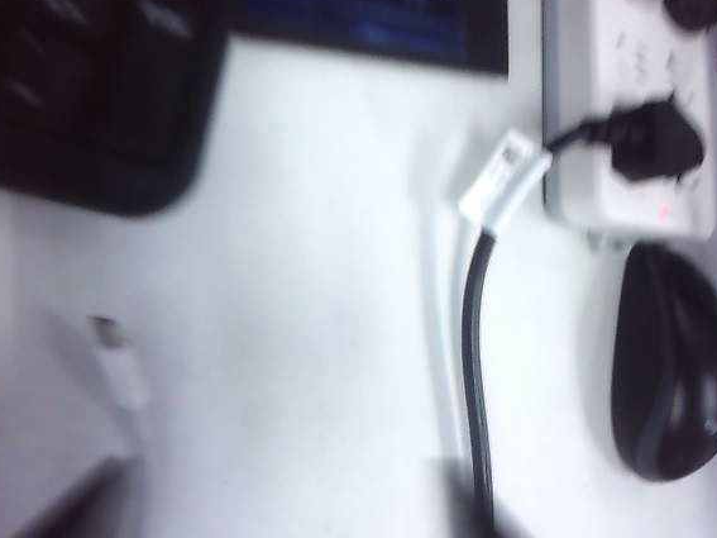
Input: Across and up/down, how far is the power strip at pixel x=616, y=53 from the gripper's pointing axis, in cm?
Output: 12.5cm to the right and 2.8cm up.
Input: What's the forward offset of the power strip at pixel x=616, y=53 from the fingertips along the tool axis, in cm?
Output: ~18.9cm.
